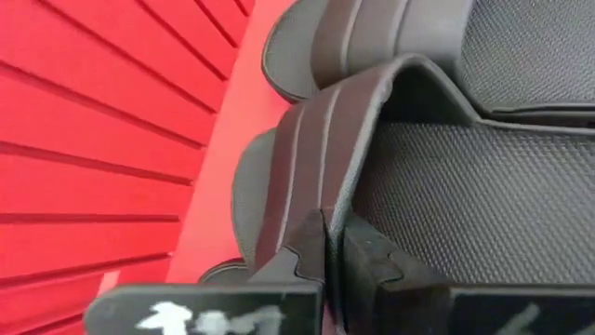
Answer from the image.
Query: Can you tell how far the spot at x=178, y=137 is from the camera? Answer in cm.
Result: I'd estimate 24 centimetres.
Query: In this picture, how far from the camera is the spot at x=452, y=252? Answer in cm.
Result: Roughly 12 centimetres.
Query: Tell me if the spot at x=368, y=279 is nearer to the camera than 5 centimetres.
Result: no
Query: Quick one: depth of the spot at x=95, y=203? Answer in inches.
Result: Its depth is about 7 inches.
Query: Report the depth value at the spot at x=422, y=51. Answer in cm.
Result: Approximately 13 centimetres.
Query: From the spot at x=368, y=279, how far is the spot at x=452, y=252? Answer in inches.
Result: 3 inches
